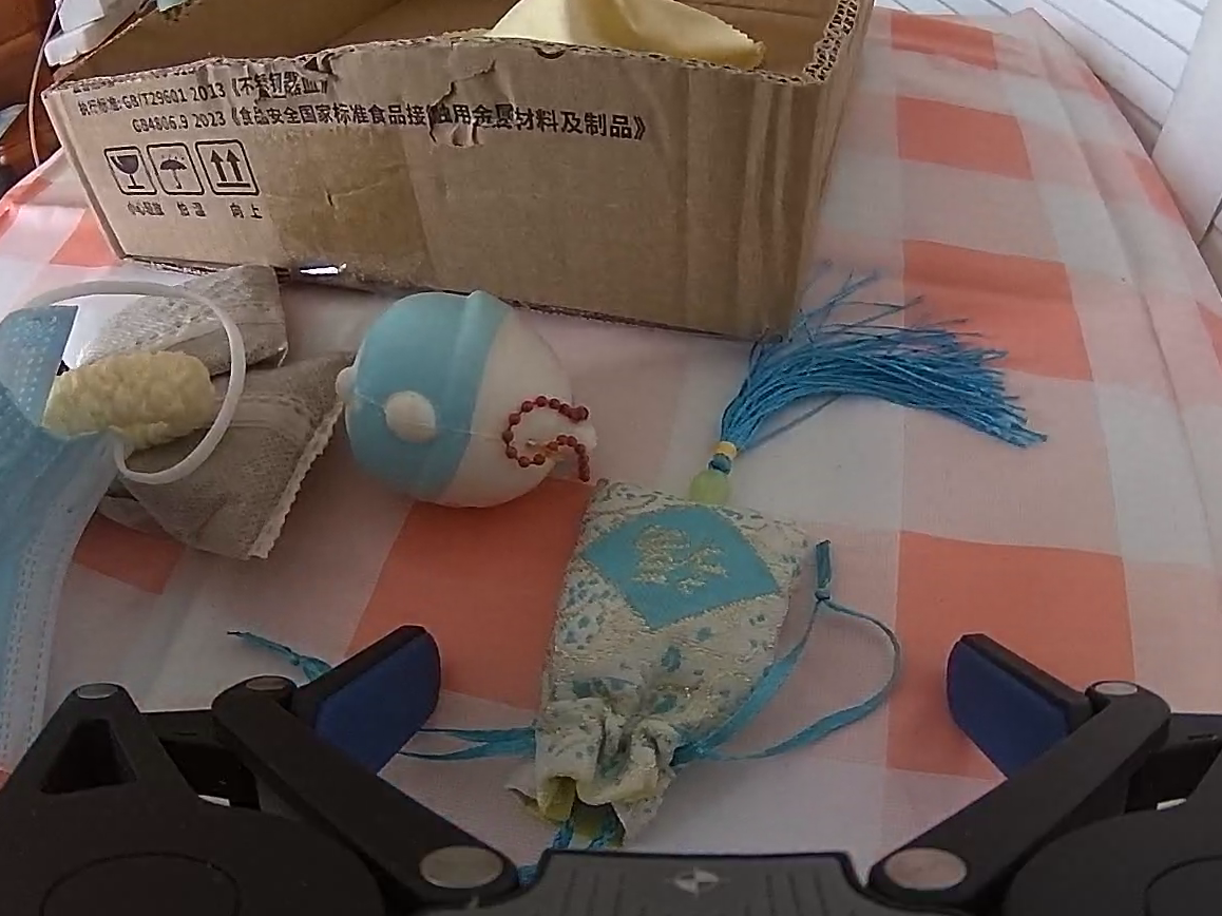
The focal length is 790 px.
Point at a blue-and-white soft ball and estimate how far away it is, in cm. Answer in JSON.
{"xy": [459, 416], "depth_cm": 14.7}
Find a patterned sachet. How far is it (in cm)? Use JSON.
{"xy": [670, 632], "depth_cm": 13.6}
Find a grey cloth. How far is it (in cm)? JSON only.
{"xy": [237, 463], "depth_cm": 14.7}
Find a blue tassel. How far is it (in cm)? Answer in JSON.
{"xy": [871, 374], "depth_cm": 20.2}
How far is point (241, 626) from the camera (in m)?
0.15
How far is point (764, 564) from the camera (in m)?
0.15
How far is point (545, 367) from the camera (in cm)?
16.0
